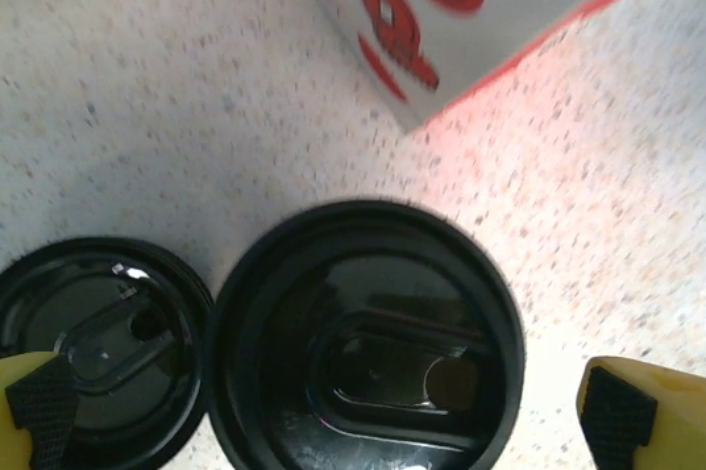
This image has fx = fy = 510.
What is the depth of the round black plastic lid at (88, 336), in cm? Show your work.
Physical size ≈ 8.7 cm
Edges: (26, 257), (177, 450)
Apparent size = √((177 - 26)² + (450 - 257)²) = 245 px
Distance from the camera = focal length · physical size / apparent size = 510 · 8.7 / 245 = 18.1 cm
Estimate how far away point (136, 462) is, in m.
0.180
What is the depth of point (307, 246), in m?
0.131
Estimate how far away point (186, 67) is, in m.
0.249
